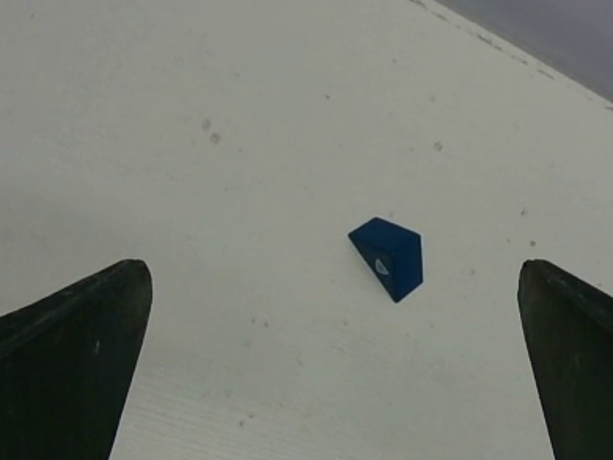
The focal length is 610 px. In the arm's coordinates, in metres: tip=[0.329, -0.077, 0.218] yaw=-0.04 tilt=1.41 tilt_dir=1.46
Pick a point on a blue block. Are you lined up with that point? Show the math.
Blue block: at (389, 245)
Going straight down, the gripper lands at: (169, 448)
Error right in the picture ~ 0.116 m
Error up in the picture ~ 0.129 m
Picture right, in the arm's axes = (cos(yaw), sin(yaw)) = (cos(-0.04), sin(-0.04)) = (0.999, -0.040)
Picture up, in the arm's axes = (-sin(yaw), cos(yaw)) = (0.040, 0.999)
Move = error right * picture right + error up * picture up = 0.116 * (0.999, -0.040) + 0.129 * (0.040, 0.999) = (0.121, 0.124) m
Target = tip + move = (0.329, -0.077) + (0.121, 0.124) = (0.450, 0.047) m
Length of the move = sqrt(0.121**2 + 0.124**2) = 0.173 m
Lined up (within 0.02 m)? 0.173 >= 0.02, so no
